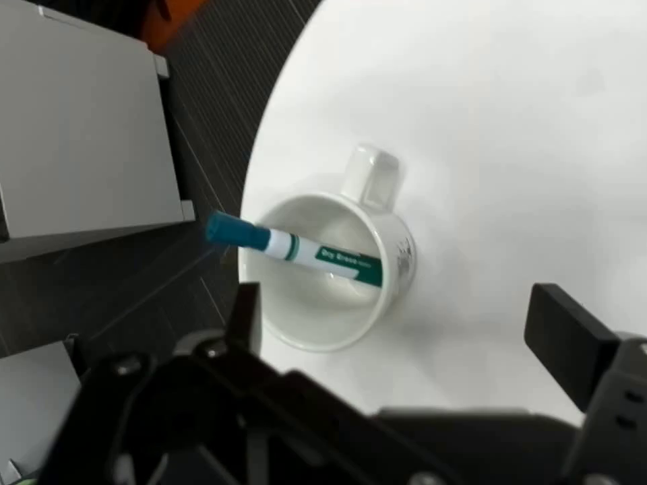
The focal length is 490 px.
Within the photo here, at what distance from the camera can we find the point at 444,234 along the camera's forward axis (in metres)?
0.333

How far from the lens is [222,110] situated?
119.0 centimetres

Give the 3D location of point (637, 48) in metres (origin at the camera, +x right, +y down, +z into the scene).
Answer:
(0.172, -0.107, 0.282)

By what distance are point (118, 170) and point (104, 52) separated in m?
0.262

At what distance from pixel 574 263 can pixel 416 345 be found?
113 mm

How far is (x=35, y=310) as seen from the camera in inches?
59.17

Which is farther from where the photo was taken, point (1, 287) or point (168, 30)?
point (1, 287)

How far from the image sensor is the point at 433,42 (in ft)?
1.070

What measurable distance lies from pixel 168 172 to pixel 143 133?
109mm

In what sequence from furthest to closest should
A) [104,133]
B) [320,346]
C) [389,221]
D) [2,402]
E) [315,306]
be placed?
[2,402] > [104,133] > [315,306] > [389,221] > [320,346]

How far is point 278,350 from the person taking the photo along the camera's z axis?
396 mm

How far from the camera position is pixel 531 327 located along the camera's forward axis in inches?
6.31

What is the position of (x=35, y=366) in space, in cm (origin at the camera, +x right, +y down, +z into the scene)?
(-76.6, 33.1, 128.0)

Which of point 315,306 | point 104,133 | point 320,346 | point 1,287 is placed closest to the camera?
point 320,346

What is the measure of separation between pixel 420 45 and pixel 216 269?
977 millimetres

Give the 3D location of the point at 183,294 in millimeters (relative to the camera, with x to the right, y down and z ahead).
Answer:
(-365, 135, 1274)

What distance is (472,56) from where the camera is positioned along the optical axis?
31.7 centimetres

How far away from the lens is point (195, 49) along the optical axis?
1.207 m

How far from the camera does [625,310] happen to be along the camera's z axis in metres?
0.295

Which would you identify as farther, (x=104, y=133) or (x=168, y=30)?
(x=168, y=30)

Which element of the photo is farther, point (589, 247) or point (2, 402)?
point (2, 402)

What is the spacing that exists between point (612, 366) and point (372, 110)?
268mm

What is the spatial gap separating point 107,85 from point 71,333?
2.565ft
